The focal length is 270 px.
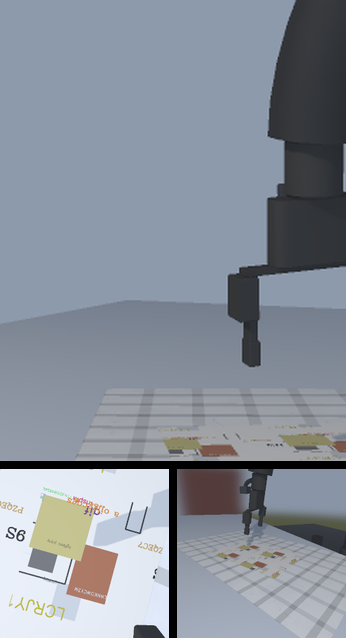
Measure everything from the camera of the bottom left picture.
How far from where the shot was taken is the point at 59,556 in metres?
0.206

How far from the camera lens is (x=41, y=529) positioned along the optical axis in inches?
8.01

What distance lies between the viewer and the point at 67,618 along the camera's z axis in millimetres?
208

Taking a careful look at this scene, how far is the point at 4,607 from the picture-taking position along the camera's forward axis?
0.200m

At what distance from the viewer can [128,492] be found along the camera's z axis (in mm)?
213

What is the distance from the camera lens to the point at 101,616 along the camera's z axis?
0.212 m
